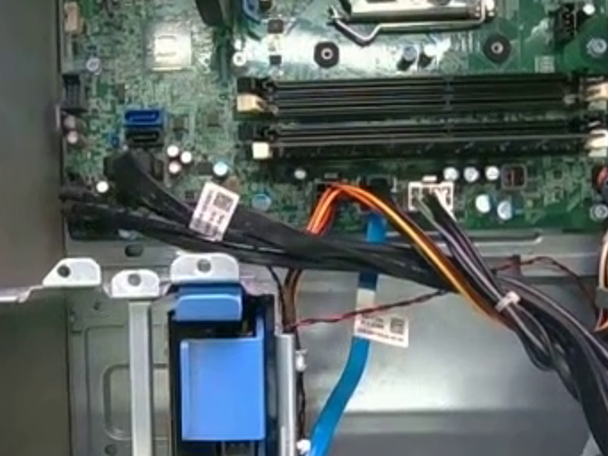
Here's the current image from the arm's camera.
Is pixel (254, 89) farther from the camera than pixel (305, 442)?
yes
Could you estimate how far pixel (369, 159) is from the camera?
roughly 319 mm
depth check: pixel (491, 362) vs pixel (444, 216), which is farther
pixel (491, 362)
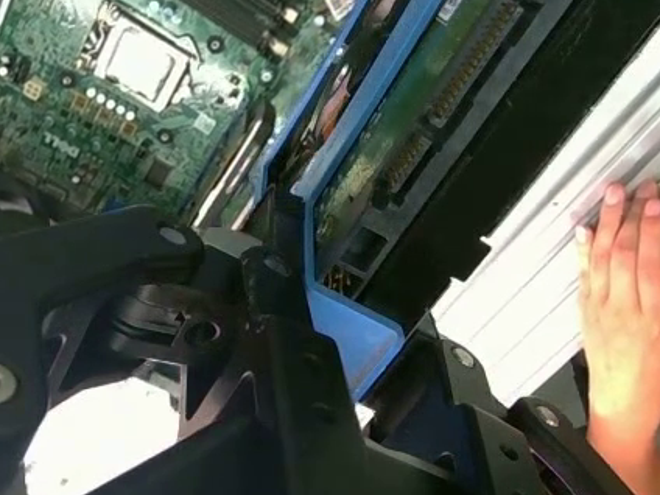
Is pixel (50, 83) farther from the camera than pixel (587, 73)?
yes
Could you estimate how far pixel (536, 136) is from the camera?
roughly 120 mm
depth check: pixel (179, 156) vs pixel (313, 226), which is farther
pixel (179, 156)
